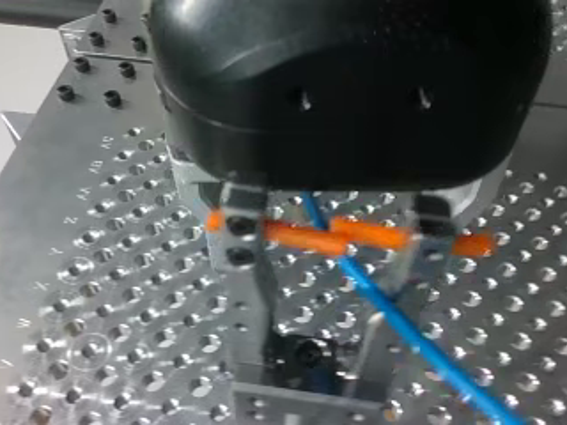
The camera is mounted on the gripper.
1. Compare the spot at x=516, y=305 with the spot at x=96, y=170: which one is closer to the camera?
The spot at x=516, y=305.
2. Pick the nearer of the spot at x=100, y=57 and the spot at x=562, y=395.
The spot at x=562, y=395.
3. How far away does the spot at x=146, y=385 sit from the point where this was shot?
Approximately 0.225 meters.
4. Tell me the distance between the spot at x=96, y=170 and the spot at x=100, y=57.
Approximately 0.107 meters.
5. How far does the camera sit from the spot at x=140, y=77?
Approximately 0.359 meters.
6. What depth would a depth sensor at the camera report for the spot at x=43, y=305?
Approximately 0.248 meters.
